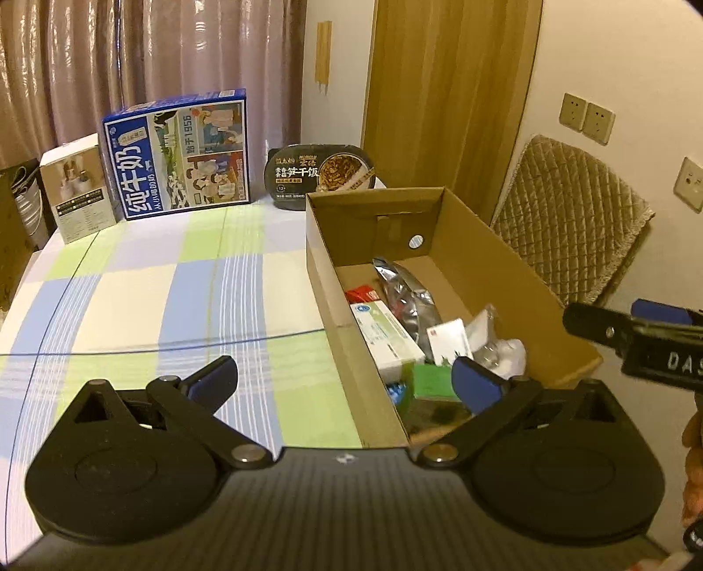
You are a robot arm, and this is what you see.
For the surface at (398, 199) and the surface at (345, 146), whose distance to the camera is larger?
Of the pair the surface at (398, 199) and the surface at (345, 146), the one farther out is the surface at (345, 146).
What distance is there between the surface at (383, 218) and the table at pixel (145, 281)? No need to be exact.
Measured in 3D, the distance from the surface at (383, 218) to the table at pixel (145, 281) is 38 cm.
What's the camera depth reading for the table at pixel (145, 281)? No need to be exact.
In this image, the depth of the table at pixel (145, 281) is roughly 45 cm.
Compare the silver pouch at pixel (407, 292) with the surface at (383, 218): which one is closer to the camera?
Depth-wise, of the silver pouch at pixel (407, 292) and the surface at (383, 218), the nearer is the silver pouch at pixel (407, 292).
